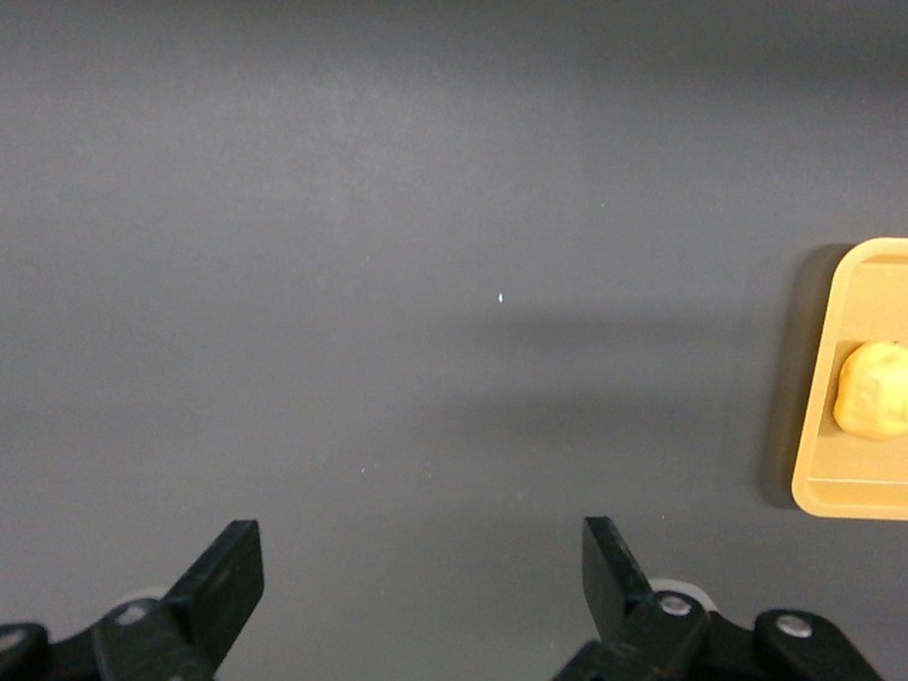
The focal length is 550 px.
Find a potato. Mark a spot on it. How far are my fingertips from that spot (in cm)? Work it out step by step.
Where the fingertips would meet: at (423, 554), depth ≈ 16.4 cm
Potato: at (874, 390), depth ≈ 47.5 cm
Ahead = object depth − fingertip depth = 47.5 − 16.4 = 31.1 cm
Right of the fingertips ≈ 37.4 cm
Down from the fingertips ≈ -2.4 cm
Distance = √(ahead² + right² + down²) = √(31.1² + 37.4² + (-2.4)²) = 48.7 cm
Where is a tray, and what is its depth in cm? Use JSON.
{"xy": [823, 385], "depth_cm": 49.9}
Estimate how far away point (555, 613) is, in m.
0.59
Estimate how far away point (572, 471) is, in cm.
54.5
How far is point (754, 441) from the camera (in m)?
0.53
